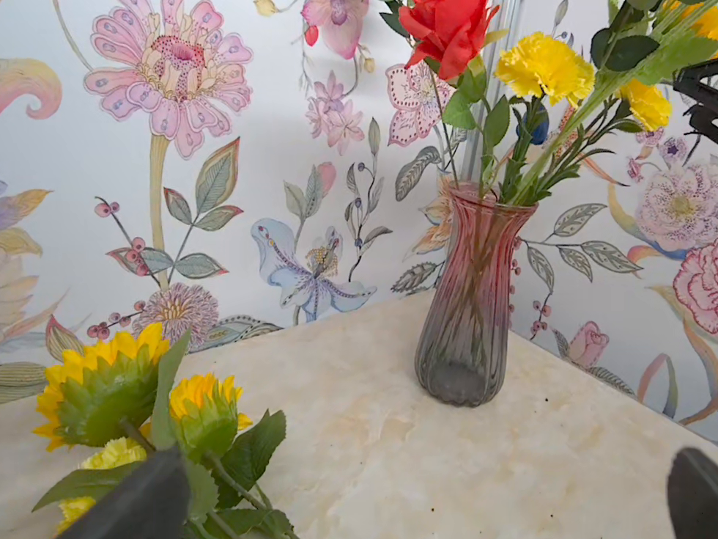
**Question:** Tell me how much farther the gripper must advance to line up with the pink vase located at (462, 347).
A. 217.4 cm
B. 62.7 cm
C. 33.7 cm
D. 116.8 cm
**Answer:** C. 33.7 cm

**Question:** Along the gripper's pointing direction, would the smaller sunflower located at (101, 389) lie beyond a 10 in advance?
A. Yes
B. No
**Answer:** B. No

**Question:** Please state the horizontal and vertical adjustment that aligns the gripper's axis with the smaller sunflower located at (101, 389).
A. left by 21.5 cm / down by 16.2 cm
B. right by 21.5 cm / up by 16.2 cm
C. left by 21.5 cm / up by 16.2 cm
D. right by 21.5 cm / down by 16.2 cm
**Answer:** A. left by 21.5 cm / down by 16.2 cm

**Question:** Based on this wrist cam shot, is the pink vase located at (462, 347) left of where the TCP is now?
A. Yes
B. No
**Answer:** B. No

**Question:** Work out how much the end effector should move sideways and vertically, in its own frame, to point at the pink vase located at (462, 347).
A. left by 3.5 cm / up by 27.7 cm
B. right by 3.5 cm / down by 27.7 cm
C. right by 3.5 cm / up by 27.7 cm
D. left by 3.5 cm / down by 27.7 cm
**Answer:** B. right by 3.5 cm / down by 27.7 cm

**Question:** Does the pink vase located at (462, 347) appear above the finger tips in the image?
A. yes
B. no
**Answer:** A. yes

